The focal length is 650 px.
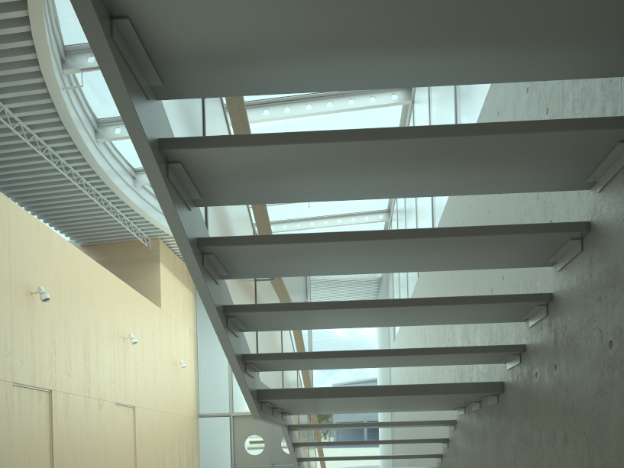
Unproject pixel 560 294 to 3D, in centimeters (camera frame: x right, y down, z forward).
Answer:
(109, 25, 289)

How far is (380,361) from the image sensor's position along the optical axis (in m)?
3.63

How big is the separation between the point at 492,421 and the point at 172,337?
10.7 metres

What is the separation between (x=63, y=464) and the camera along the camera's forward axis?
26.2 feet

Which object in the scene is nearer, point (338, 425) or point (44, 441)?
point (338, 425)

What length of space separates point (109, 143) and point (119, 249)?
3.54m

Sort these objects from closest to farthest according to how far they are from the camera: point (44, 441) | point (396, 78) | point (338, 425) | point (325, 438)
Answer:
point (396, 78) < point (338, 425) < point (44, 441) < point (325, 438)

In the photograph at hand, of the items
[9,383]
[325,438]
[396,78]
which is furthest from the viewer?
[325,438]

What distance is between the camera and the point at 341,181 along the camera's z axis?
2505 millimetres

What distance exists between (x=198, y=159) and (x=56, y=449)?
690 cm

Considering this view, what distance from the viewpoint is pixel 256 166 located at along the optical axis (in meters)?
2.38

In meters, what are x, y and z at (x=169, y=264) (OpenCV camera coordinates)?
(-3.01, 0.65, 14.30)

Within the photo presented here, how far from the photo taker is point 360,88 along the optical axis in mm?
2258

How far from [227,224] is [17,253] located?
205 inches

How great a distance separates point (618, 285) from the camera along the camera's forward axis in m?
2.27

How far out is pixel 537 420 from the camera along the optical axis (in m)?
3.11

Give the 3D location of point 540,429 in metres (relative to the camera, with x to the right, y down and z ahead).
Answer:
(1.13, 0.92, 3.05)

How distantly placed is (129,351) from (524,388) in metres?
8.87

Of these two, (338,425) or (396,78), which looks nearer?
(396,78)

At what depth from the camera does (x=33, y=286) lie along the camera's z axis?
8058mm

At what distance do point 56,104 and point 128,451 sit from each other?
17.5ft

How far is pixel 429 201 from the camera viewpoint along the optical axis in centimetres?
799

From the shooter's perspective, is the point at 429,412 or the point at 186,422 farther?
the point at 186,422
